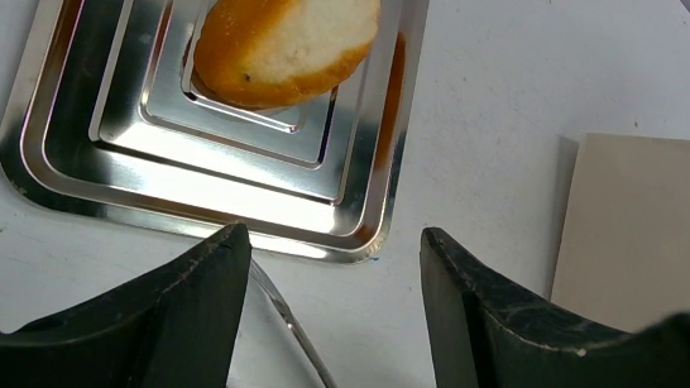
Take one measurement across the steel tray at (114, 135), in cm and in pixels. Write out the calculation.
True size ~ 26.9 cm
Edge pixels: (39, 6), (416, 73)
Size in pixels = sqrt((416 - 39)**2 + (73 - 6)**2) = 383 px
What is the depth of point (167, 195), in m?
0.313
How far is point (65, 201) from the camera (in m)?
0.278
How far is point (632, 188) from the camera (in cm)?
46.0
